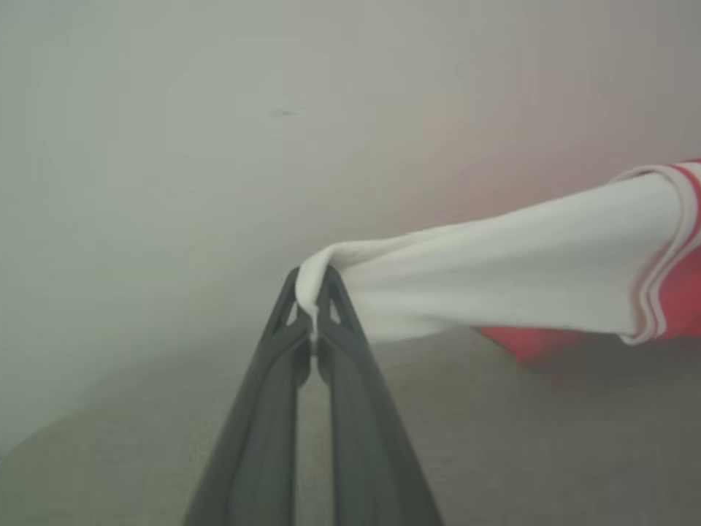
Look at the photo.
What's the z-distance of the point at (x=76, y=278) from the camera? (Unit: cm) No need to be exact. roughly 38 cm
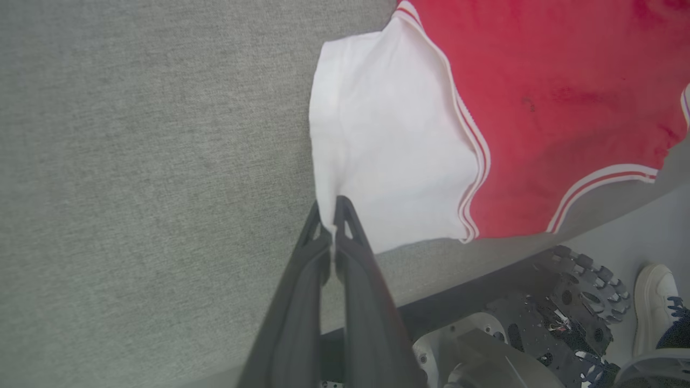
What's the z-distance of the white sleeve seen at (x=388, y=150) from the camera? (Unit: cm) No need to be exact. roughly 16 cm
